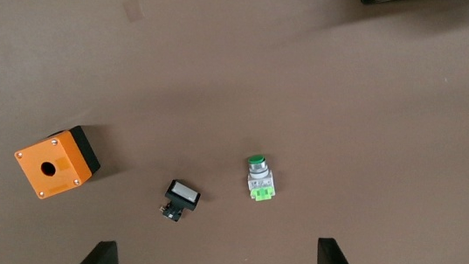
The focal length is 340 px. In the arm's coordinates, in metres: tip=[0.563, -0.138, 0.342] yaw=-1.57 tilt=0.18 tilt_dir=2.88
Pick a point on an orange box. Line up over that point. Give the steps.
Orange box: pixel (53, 163)
Going straight down, the gripper lands at: (244, 99)
Offset right in the picture ≈ -0.267 m
Offset up in the picture ≈ -0.075 m
Picture right, in the arm's axes = (cos(yaw), sin(yaw)) = (cos(-1.57), sin(-1.57)) = (0.001, -1.000)
Picture up, in the arm's axes = (-sin(yaw), cos(yaw)) = (1.000, 0.001)
Move = offset right × picture right + offset up × picture up = -0.267 × (0.001, -1.000) + (-0.075) × (1.000, 0.001) = (-0.075, 0.267) m
New position = tip + move = (0.563, -0.138) + (-0.075, 0.267) = (0.488, 0.129) m
Length of the move = √((-0.075)² + 0.267²) = 0.277 m
Lined up before moving (within 0.02 m)? 0.277 ≥ 0.02, so no
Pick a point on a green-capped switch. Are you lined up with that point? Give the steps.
Green-capped switch: pixel (259, 177)
Going straight down, the gripper lands at: (244, 99)
Offset right in the picture ≈ 0.021 m
Offset up in the picture ≈ -0.114 m
Picture right, in the arm's axes = (cos(yaw), sin(yaw)) = (cos(-1.57), sin(-1.57)) = (0.001, -1.000)
Picture up, in the arm's axes = (-sin(yaw), cos(yaw)) = (1.000, 0.001)
Move = offset right × picture right + offset up × picture up = 0.021 × (0.001, -1.000) + (-0.114) × (1.000, 0.001) = (-0.114, -0.021) m
New position = tip + move = (0.563, -0.138) + (-0.114, -0.021) = (0.449, -0.159) m
Length of the move = √((-0.114)² + (-0.021)²) = 0.116 m
Lined up (within 0.02 m)? 0.116 ≥ 0.02, so no
